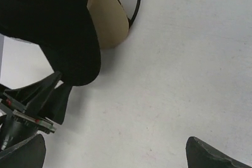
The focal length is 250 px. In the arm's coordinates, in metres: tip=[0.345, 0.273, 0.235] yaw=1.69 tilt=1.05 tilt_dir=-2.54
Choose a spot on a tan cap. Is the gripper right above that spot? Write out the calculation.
Tan cap: pixel (107, 20)
Going straight down, the gripper lands at: (227, 126)
Error right in the picture ~ -0.146 m
Error up in the picture ~ 0.150 m
Picture right, in the arm's axes = (cos(yaw), sin(yaw)) = (cos(1.69), sin(1.69)) = (-0.119, 0.993)
Picture up, in the arm's axes = (-sin(yaw), cos(yaw)) = (-0.993, -0.119)
Move = error right * picture right + error up * picture up = -0.146 * (-0.119, 0.993) + 0.150 * (-0.993, -0.119) = (-0.132, -0.163) m
Goal = tip + move = (0.345, 0.273) + (-0.132, -0.163) = (0.213, 0.110) m
Length of the move = sqrt((-0.132)**2 + (-0.163)**2) = 0.210 m
Lined up (within 0.02 m)? 0.210 >= 0.02, so no
